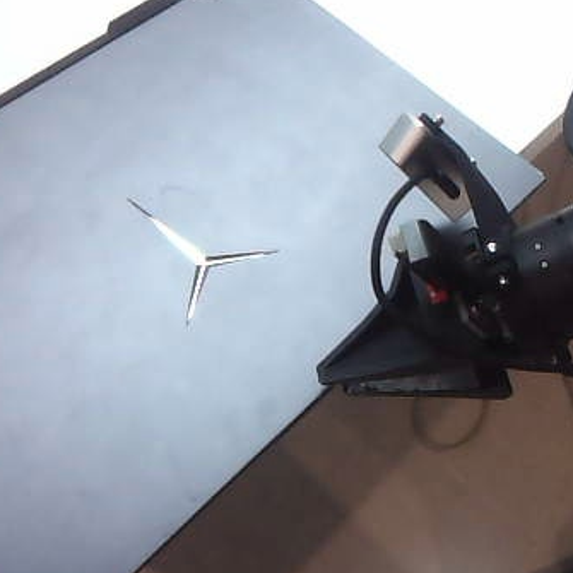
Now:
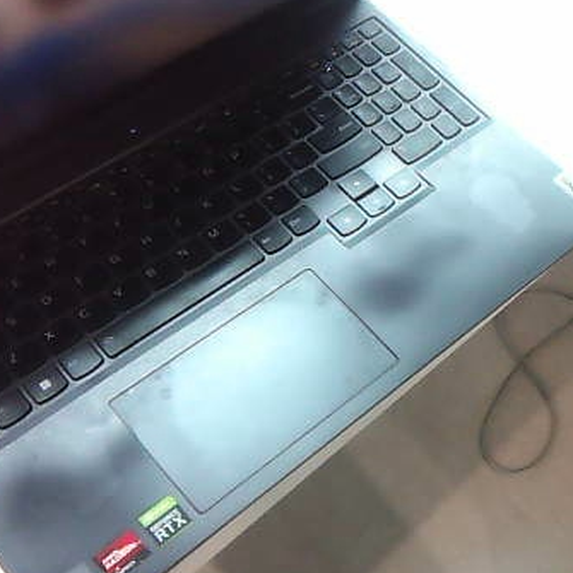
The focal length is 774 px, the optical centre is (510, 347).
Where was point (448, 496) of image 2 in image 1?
[385, 477]
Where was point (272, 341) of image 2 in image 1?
[180, 312]
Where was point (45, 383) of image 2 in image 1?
out of view
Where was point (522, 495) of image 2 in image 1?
[458, 469]
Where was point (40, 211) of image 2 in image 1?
out of view
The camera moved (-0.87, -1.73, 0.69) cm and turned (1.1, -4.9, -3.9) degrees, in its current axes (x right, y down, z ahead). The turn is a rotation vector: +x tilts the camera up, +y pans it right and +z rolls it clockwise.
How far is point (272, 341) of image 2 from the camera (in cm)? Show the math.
Match in image 1: (180, 312)
Lens distortion: small
With the camera's turn undone = (180, 312) rotated by (-1.1, 4.9, 3.9) degrees = (258, 308)
Shift in y = 308 - 341 = -33 px
Pixels from centre = 308 - 347 = -39 px
Depth = (focal length × move down - pixels from centre × move ahead) / shift = (774 × (-1.73) - (-39) × 0.69) / (-33) = (-1339.02 - (-26.91)) / (-33) = -1312.11 / (-33) = 39.8 cm
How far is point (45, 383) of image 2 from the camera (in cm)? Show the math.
Match in image 1: out of view, so can't triangulate
Estimated depth ≈ 37.7 cm
